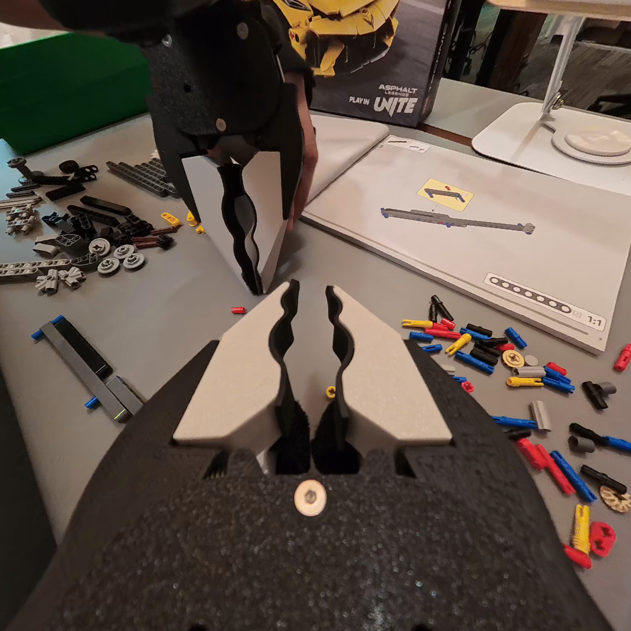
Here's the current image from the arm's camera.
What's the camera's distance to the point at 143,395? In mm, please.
182
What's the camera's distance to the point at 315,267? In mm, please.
237
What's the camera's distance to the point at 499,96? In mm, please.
399
